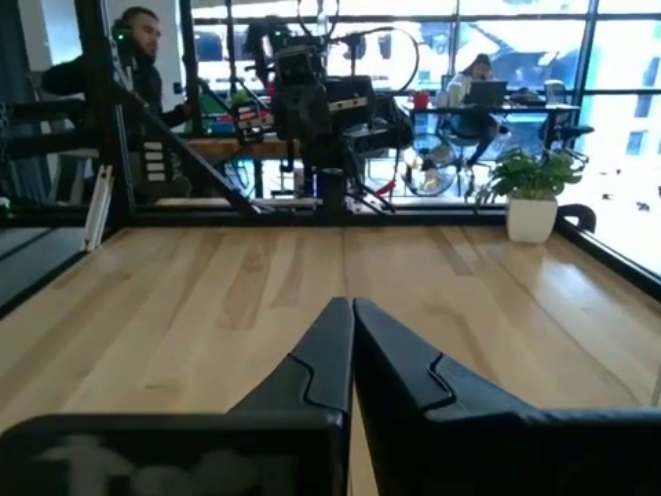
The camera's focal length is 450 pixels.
how far away is the surface at (65, 408) from the surface at (117, 190)
(Unit: cm)
~47.4 centimeters.

Taking depth into account, what's the distance between the surface at (161, 397) and the surface at (460, 309)? (Unit: cm)
~31.5 centimeters.

How distant is the surface at (595, 37) from the surface at (186, 159)? (Unit: cm)
~475.9 centimeters.

Distance to the surface at (117, 190) exceeds distance to the surface at (145, 363) by how much? (Unit: cm)
~33.7 centimeters.

Say which is more distant from the camera: the surface at (65, 408) or the surface at (595, 37).
The surface at (595, 37).

The surface at (460, 309) is how far from the camera? (Unit: cm)
~49.4 centimeters.

Depth of the surface at (186, 159) from the viewer? (Unit: cm)
~71.9 centimeters.

Find the distance between the surface at (161, 397) and the camera. (Unit: cm)
~35.3 centimeters.

